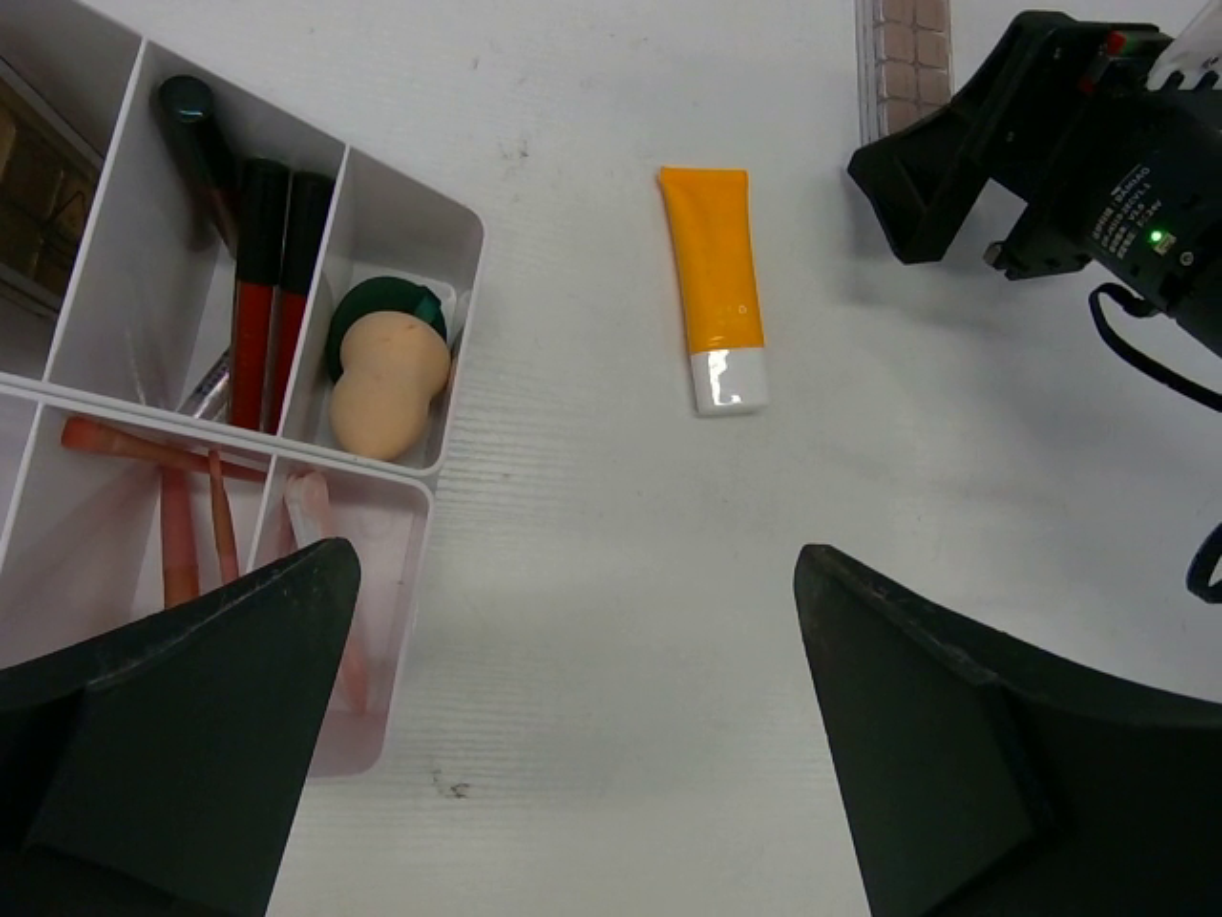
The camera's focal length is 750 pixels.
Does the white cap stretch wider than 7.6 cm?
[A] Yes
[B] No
B
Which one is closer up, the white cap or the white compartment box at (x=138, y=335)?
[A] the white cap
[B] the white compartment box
B
